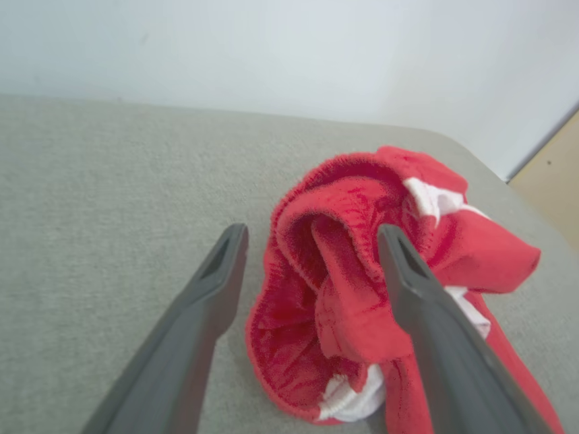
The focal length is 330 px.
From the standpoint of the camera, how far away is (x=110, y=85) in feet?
1.500

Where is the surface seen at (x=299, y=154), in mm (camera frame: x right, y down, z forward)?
(11, -63, 332)

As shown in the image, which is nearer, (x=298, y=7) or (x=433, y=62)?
(x=298, y=7)

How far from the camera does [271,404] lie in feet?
0.533

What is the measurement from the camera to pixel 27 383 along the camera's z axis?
13.2cm

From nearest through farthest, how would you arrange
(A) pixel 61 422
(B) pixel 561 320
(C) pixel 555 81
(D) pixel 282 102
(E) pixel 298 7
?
(A) pixel 61 422
(B) pixel 561 320
(E) pixel 298 7
(D) pixel 282 102
(C) pixel 555 81

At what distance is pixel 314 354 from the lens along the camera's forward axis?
16.6 cm

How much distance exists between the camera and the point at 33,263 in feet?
0.546

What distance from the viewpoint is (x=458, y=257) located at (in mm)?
139

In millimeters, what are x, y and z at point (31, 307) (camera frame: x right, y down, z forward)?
(-120, 42, 152)

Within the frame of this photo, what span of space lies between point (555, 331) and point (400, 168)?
27.7 centimetres

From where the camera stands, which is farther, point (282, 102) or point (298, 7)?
point (282, 102)

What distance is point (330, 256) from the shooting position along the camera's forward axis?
13.8 centimetres

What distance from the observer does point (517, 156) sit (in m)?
1.094

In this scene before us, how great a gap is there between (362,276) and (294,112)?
1.742 feet

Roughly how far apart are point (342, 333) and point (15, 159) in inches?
8.97

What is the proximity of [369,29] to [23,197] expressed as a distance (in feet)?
1.827

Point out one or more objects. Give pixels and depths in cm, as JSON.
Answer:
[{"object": "garment", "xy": [342, 304], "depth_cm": 13.0}]
